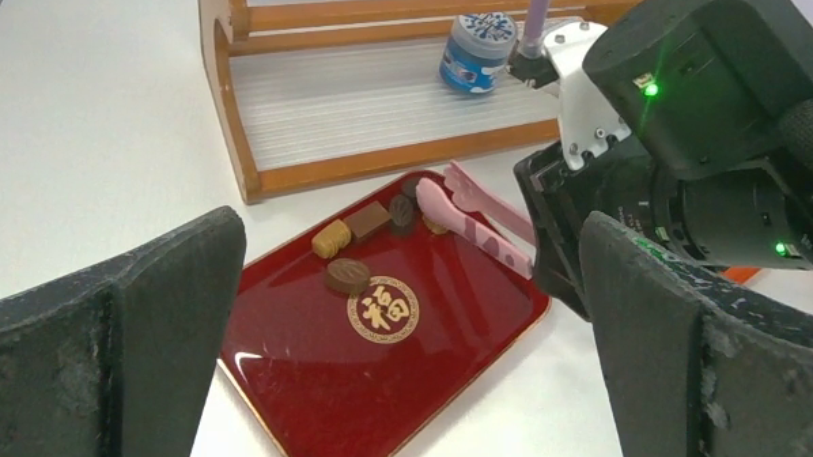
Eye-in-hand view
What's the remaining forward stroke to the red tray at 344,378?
54 mm
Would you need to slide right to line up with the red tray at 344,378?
no
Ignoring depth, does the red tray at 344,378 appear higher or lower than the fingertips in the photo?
lower
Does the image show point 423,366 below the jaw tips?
yes
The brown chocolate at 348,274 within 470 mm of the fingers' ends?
yes
